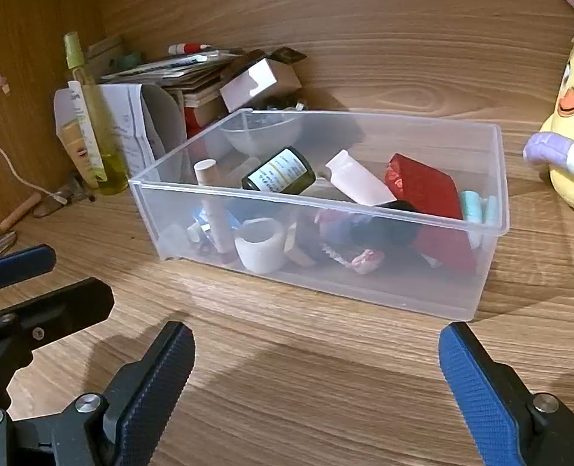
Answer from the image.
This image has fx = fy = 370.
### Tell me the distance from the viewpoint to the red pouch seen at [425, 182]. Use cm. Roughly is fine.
The depth is 27 centimetres.

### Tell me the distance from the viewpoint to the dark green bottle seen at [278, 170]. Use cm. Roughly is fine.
The depth is 30 centimetres.

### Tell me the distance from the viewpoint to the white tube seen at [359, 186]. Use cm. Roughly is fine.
The depth is 30 centimetres.

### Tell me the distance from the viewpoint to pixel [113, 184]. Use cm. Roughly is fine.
The depth is 45 centimetres.

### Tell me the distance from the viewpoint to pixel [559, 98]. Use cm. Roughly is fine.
The depth is 25 centimetres.

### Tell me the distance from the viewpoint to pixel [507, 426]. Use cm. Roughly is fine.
The depth is 6 centimetres.

